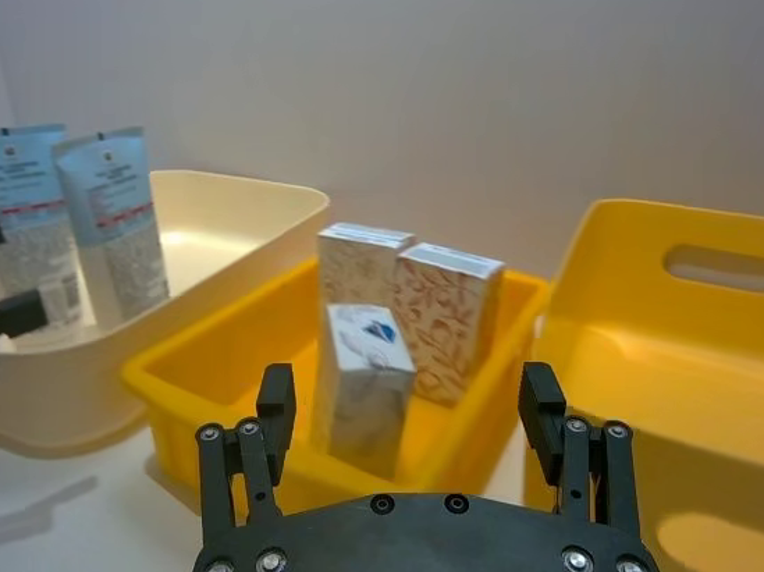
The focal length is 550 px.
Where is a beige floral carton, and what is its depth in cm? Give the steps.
Location: (446, 286)
Endpoints: (430, 400), (452, 250)
Size in the image = √((452 - 430)² + (400 - 250)²) = 152 px
Real size ≈ 10.5 cm
Depth = focal length × real size / size in the image = 550 × 10.5 / 152 = 38.0 cm
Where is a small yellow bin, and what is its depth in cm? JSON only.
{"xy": [195, 379], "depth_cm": 33.4}
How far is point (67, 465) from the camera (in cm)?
32.4
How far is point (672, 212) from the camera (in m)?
0.422
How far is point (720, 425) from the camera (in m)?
0.376
